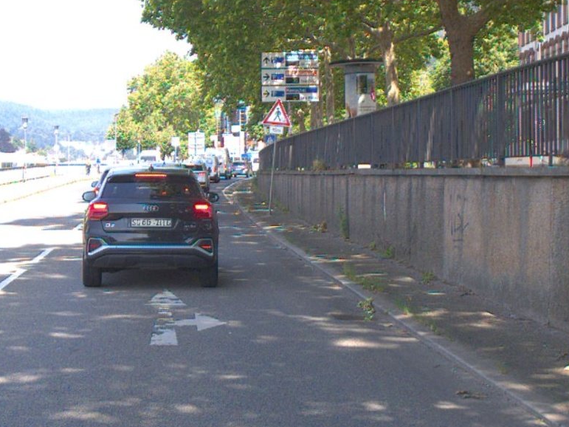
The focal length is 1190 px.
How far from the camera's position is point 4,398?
778cm

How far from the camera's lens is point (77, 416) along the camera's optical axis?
7246 millimetres

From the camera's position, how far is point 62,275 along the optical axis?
645 inches

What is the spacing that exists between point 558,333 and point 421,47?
49696mm

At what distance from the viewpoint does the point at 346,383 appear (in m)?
8.54

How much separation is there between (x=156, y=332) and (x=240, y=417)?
3791mm

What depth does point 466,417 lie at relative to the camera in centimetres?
747

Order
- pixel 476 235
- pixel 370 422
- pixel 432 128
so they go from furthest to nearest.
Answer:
pixel 432 128
pixel 476 235
pixel 370 422

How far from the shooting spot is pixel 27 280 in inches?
623

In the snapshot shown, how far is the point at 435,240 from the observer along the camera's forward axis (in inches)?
640

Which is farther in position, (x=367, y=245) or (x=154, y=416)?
(x=367, y=245)

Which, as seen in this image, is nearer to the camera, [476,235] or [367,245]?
[476,235]

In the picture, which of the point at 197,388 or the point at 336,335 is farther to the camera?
the point at 336,335

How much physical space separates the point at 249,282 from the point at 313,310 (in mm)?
3093

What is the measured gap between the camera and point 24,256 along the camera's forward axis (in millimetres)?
19663

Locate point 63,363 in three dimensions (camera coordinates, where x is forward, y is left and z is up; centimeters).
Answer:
(917, 171, -111)

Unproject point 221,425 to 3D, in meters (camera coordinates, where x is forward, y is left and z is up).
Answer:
(6.94, 0.37, -1.17)

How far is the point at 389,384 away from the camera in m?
8.51

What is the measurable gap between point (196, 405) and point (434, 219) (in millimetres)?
9090

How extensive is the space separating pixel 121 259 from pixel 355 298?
118 inches

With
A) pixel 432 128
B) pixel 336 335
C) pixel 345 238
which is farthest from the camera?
pixel 345 238

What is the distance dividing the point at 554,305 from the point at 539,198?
103 cm

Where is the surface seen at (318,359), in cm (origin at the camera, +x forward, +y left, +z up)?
(960, -27, -111)
